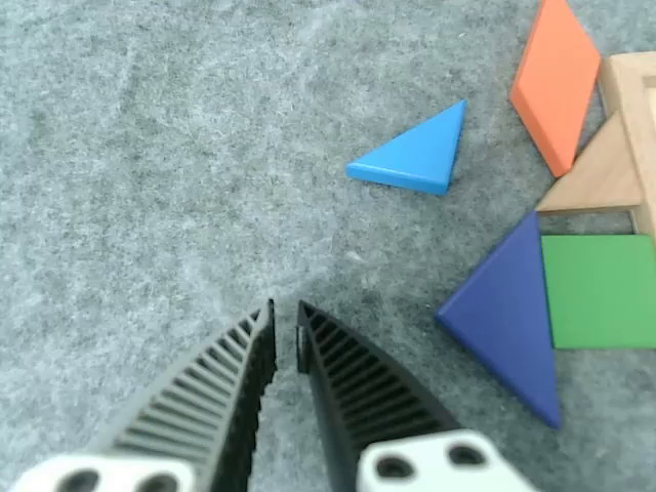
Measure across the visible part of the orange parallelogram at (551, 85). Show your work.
True size ≈ 2.6 cm
Edges: (515, 75), (590, 97)
Size in the image = √((590 − 515)² + (97 − 75)²) = 78 px
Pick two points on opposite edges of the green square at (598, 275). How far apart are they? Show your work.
True size ≈ 3.5 cm
Edges: (598, 235), (598, 347)
Size in the image = 347 − 235 = 112 px
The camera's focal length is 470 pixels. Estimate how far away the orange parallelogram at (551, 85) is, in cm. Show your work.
Depth = focal length × true size ÷ size in the image = 470 × 2.6 ÷ 78 = 15.7 cm
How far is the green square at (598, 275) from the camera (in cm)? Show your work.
Depth = focal length × true size ÷ size in the image = 470 × 3.5 ÷ 112 = 14.7 cm
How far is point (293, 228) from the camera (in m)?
0.161
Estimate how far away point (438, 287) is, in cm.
15.7
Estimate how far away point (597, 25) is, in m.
0.166
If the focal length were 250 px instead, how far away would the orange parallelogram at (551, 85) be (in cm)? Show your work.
Depth = focal length × true size ÷ size in the image = 250 × 2.6 ÷ 78 = 8.3 cm
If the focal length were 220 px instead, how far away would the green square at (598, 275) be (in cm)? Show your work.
Depth = focal length × true size ÷ size in the image = 220 × 3.5 ÷ 112 = 6.9 cm
